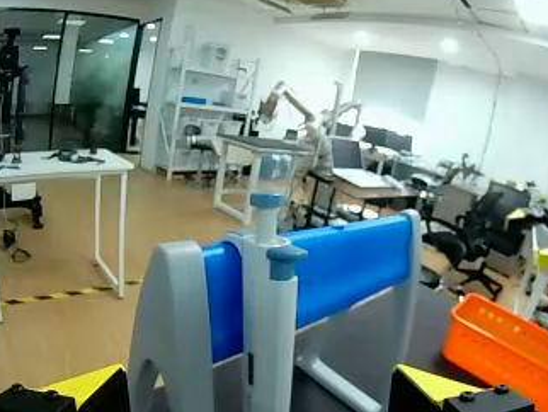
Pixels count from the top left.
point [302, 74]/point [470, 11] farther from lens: Point [302, 74]
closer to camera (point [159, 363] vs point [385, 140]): Point [159, 363]
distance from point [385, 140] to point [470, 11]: 3.03 metres
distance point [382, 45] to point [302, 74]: 1.41 metres
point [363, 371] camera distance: 0.50 metres
